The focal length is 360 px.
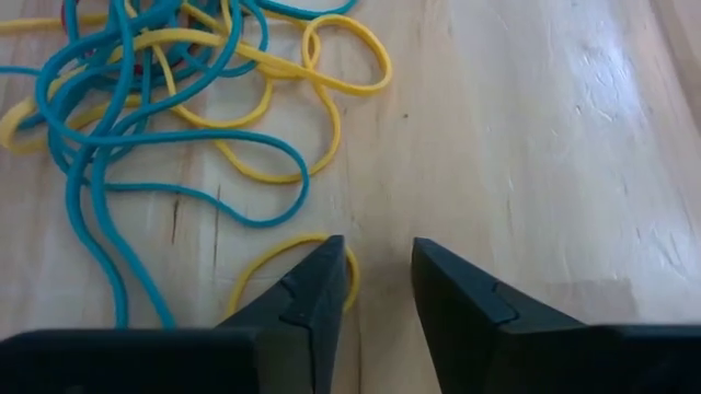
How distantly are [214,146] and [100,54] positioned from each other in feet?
0.16

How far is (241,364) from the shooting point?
0.112 ft

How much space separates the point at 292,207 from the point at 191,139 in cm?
4.2

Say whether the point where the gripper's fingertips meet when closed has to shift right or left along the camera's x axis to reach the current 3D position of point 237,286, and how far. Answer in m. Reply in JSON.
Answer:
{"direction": "left", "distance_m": 0.045}

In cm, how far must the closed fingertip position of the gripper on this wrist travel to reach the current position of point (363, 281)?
1.2

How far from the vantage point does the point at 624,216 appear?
0.12 metres

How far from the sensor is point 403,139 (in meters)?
0.13

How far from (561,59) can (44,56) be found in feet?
0.64

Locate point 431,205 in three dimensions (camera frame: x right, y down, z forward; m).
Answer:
(0.027, 0.003, 0.116)

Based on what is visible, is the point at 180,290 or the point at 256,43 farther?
the point at 256,43

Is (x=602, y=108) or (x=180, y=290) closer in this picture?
(x=180, y=290)

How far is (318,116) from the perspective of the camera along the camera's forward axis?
13.1cm

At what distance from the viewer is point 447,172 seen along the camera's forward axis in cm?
11.9

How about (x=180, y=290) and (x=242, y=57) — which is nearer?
(x=180, y=290)

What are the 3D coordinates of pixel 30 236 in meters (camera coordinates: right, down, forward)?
(-0.104, 0.014, 0.116)

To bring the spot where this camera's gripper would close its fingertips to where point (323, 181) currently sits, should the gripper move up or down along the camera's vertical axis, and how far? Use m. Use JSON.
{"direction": "up", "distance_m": 0.023}

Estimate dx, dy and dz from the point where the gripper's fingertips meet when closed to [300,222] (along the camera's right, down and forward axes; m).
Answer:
(-0.027, -0.009, 0.010)

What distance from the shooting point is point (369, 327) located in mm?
111

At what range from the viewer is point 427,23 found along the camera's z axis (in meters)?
0.14

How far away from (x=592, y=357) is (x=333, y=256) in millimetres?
59

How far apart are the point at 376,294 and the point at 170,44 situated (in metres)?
0.11

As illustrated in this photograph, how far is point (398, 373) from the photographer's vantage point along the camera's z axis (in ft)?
0.35

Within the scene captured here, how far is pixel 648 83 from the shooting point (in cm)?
13.5

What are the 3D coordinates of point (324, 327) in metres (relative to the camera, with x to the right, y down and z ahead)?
(-0.005, 0.027, 0.072)

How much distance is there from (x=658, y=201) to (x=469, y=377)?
0.10m
